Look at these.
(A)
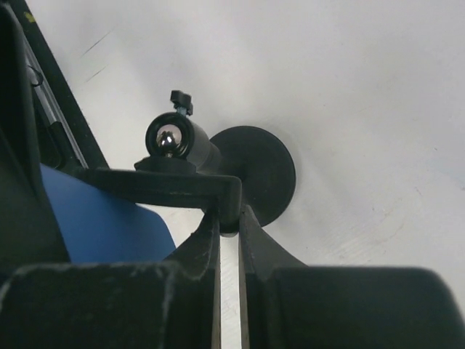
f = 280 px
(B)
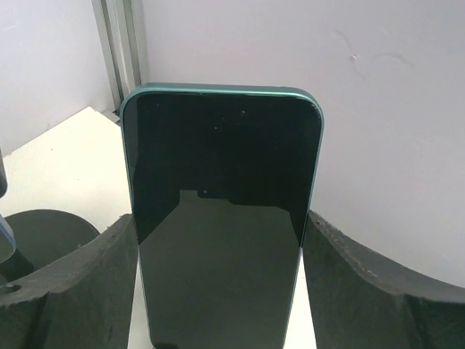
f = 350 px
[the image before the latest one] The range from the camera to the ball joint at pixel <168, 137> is 13.4 centimeters.
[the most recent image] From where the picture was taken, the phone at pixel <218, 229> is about 14.1 centimeters away.
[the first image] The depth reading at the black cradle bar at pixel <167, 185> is 11.8 centimeters.
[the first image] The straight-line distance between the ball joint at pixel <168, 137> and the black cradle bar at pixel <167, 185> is 2.8 centimeters.
